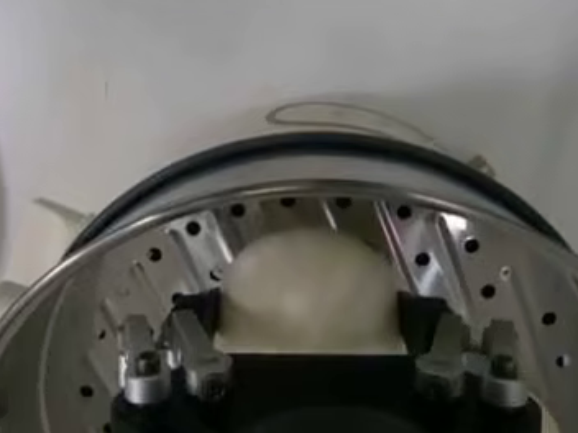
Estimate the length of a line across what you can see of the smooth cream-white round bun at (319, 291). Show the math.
Physical size ≈ 7.2 cm
Edge pixels: (222, 291), (394, 291)
Apparent size = 394 − 222 = 172 px
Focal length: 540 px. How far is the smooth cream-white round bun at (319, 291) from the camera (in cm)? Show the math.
Depth = focal length × physical size / apparent size = 540 × 7.2 / 172 = 22.6 cm
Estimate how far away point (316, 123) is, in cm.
38.0
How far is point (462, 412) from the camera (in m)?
0.14
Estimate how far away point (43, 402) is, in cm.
27.0
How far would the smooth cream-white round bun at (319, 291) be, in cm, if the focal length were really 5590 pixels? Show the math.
Depth = focal length × physical size / apparent size = 5590 × 7.2 / 172 = 234.0 cm
